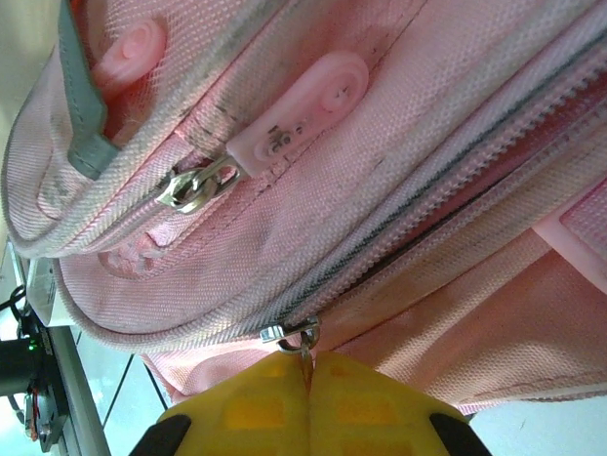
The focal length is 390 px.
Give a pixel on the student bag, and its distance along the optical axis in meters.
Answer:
(427, 142), 0.065 meters

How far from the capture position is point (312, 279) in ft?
0.248

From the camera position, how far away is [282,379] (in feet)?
0.250

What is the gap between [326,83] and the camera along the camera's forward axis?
0.069m

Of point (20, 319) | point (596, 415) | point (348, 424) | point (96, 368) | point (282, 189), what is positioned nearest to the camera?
point (348, 424)

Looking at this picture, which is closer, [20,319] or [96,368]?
[96,368]

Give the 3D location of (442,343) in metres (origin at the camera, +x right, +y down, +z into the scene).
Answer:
(0.032, 0.027, 0.088)

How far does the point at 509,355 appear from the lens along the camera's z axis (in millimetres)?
84

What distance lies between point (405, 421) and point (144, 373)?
0.277 metres

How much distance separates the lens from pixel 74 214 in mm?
84

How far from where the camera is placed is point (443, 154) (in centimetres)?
6.5

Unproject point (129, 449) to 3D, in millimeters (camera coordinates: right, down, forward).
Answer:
(-137, 174, 296)

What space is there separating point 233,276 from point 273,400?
27 millimetres

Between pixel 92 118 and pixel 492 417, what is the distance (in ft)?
0.477

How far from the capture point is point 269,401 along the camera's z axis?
0.069 m

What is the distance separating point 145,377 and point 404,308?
26.0cm

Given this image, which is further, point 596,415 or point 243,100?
point 596,415

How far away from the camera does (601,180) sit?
0.225 ft
